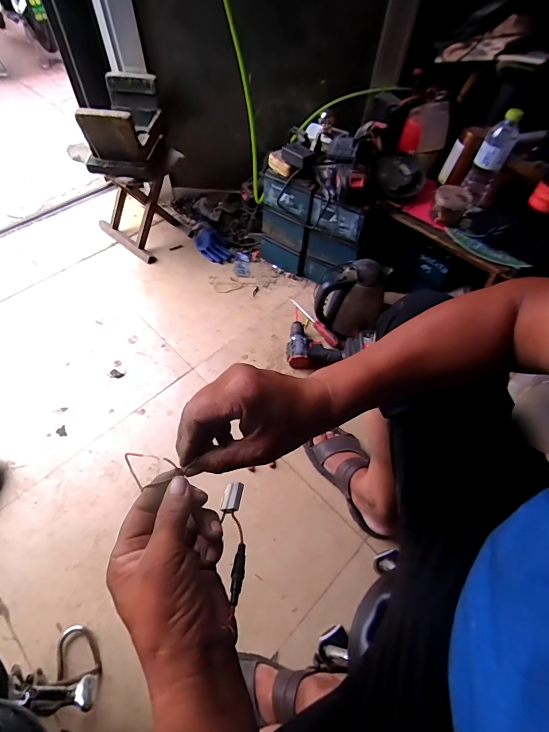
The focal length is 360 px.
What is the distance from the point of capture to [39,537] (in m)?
0.763

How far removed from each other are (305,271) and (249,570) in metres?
0.872

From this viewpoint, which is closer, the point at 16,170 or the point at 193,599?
the point at 193,599

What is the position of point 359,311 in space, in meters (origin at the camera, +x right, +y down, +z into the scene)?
(0.239, -0.153, 1.000)

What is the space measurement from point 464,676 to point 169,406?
0.773 m

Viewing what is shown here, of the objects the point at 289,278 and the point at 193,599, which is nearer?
the point at 193,599

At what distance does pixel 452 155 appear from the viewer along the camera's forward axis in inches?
38.61

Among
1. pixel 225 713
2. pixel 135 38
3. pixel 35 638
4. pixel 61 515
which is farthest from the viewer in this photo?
pixel 135 38

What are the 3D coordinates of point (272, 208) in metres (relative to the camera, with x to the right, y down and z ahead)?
(-0.007, -0.468, 1.067)

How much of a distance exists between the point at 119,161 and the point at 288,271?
0.570 metres

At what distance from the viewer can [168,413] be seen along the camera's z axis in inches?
36.10

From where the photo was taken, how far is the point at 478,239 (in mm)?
914

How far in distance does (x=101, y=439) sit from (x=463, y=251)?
3.349 feet

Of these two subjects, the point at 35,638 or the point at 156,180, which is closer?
the point at 35,638

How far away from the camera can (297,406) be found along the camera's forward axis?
31.5 cm

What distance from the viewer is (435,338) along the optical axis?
0.348m

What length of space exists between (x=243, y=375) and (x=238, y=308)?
2.812 feet

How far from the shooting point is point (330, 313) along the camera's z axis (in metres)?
1.008

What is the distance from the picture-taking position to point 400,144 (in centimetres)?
106.3

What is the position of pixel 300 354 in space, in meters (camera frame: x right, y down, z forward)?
(0.070, -0.031, 0.966)

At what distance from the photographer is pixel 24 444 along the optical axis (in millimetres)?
860

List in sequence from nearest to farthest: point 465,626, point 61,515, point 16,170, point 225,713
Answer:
point 225,713, point 465,626, point 61,515, point 16,170

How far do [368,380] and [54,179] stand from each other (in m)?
1.684
